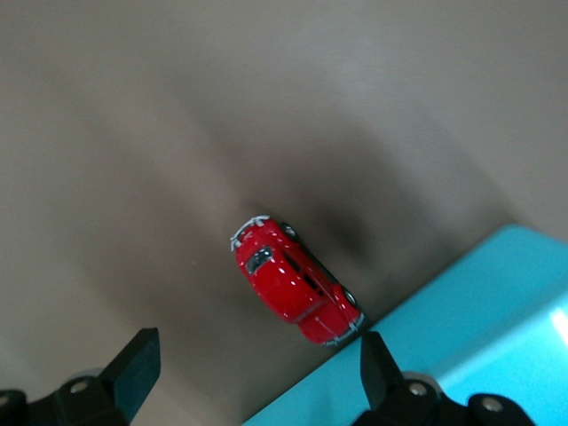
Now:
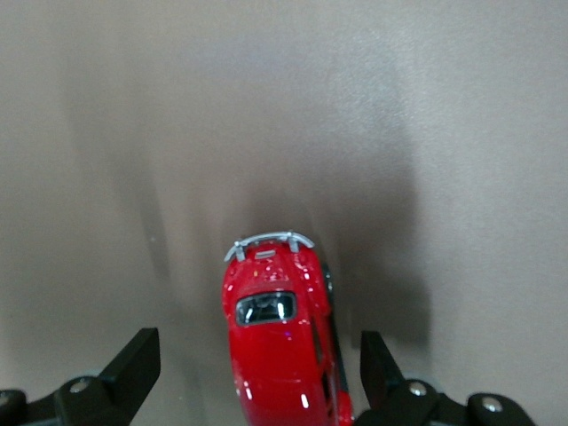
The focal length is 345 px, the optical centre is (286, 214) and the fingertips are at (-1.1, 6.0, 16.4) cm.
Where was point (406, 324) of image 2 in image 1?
[352, 236]
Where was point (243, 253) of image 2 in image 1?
[238, 240]
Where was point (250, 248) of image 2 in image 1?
[240, 236]
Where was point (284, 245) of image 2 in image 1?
[254, 225]
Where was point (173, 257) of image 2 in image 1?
[209, 268]
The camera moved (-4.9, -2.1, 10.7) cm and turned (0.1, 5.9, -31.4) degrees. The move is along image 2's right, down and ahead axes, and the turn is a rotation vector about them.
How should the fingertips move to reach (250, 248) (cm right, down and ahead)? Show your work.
Match in image 1: (240, 236)
Lens distortion: small
Corrected for the turn = (240, 236) rotated by (-0.1, -5.9, 31.4) degrees = (200, 200)
Disparity in x = 200 - 250 = -50 px
Pixels from centre = 200 - 286 = -86 px
Depth = (focal length × move right - pixels from centre × move ahead) / disparity = (345 × (-4.9) - (-86) × 10.7) / (-50) = (-1690.5 - (-920.2)) / (-50) = -770.3 / (-50) = 15.4 cm
Right of the camera = (x - centre x) × depth / focal length = (250 - 286) × 15.4 / 345 = -1.6 cm
Down from the camera = (y - centre y) × depth / focal length = (248 - 214) × 15.4 / 345 = 1.5 cm
From the fingertips = (right, down, depth) - fingertips = (-1.6, 1.5, 15.4) - (-1.1, 6.0, 16.4) = (-0.5, -4.5, -1.0) cm
Between the fingers? no
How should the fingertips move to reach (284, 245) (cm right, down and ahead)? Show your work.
Match in image 1: (254, 225)
Lens distortion: small
Corrected for the turn = (254, 225) rotated by (-0.1, -5.9, 31.4) degrees = (218, 198)
Disparity in x = 218 - 284 = -66 px
Pixels from centre = 218 - 286 = -68 px
Depth = (focal length × move right - pixels from centre × move ahead) / disparity = (345 × (-4.9) - (-68) × 10.7) / (-66) = (-1690.5 - (-727.6)) / (-66) = -962.9 / (-66) = 14.6 cm
Right of the camera = (x - centre x) × depth / focal length = (284 - 286) × 14.6 / 345 = -0.1 cm
Down from the camera = (y - centre y) × depth / focal length = (245 - 214) × 14.6 / 345 = 1.3 cm
From the fingertips = (right, down, depth) - fingertips = (-0.1, 1.3, 14.6) - (-1.1, 6.0, 16.4) = (1.0, -4.7, -1.8) cm
Between the fingers? no
